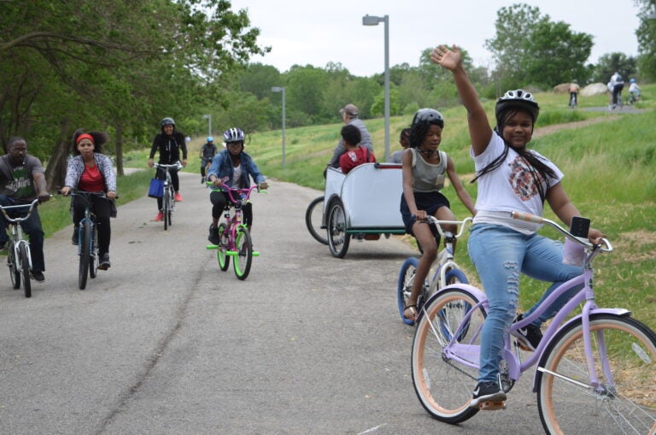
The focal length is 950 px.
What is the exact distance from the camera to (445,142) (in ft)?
131

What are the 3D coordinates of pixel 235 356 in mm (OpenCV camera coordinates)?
(-673, 1011, 6891)

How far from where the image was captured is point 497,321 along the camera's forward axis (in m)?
4.70

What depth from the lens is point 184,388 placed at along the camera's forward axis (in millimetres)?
5969

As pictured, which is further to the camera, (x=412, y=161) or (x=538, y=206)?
(x=412, y=161)

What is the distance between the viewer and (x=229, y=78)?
106 ft

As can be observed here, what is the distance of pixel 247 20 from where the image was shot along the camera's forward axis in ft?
78.5

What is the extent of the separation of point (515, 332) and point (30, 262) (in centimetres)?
663

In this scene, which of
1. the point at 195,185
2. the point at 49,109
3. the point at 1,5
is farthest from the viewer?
the point at 195,185

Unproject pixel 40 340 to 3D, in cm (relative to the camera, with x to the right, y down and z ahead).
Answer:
(-230, 98, 758)

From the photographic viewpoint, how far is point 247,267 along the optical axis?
10.6 meters

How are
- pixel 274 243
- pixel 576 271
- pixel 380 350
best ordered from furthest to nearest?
pixel 274 243 > pixel 380 350 > pixel 576 271

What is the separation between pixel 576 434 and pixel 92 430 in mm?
2496

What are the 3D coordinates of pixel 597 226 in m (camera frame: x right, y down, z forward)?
(3.71, 0.12, 13.06)

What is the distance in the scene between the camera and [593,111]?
4109 centimetres

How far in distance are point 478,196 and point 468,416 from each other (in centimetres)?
116

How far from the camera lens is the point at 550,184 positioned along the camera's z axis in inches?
191

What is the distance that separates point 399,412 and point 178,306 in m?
4.05

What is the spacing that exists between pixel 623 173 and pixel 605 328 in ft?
50.8

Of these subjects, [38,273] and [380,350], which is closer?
[380,350]

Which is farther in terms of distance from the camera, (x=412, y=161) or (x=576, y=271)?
(x=412, y=161)

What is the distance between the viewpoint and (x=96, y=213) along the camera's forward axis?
10.9 meters

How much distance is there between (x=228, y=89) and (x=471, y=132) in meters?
30.3
